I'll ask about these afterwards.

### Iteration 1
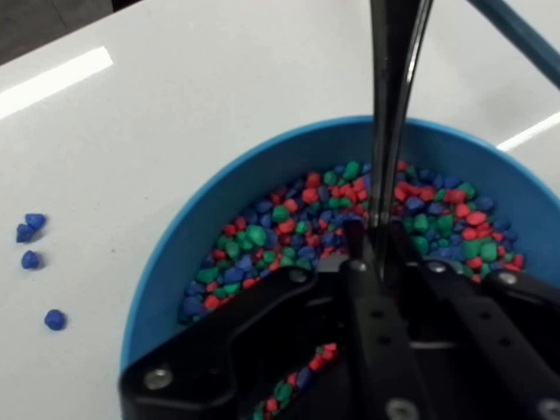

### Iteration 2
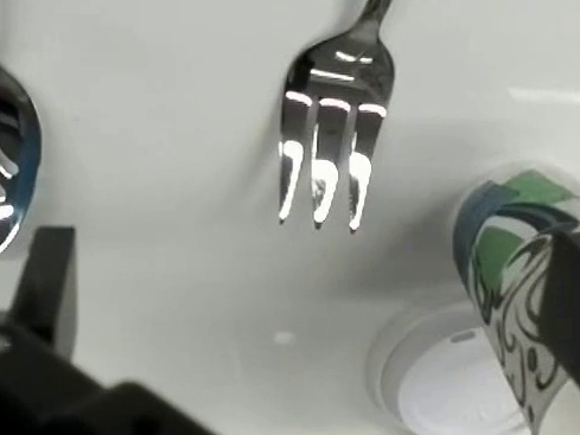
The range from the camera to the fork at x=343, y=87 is 34.1 cm.
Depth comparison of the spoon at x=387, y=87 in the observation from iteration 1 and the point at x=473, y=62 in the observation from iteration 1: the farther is the point at x=473, y=62 in the observation from iteration 1.
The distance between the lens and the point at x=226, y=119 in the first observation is 21.7 cm.
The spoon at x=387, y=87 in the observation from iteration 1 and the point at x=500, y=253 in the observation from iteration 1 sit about 8.8 cm from each other.
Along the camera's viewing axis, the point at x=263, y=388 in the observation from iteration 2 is 43.1 cm out.
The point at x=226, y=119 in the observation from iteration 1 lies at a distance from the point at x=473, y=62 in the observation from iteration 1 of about 13.3 cm.
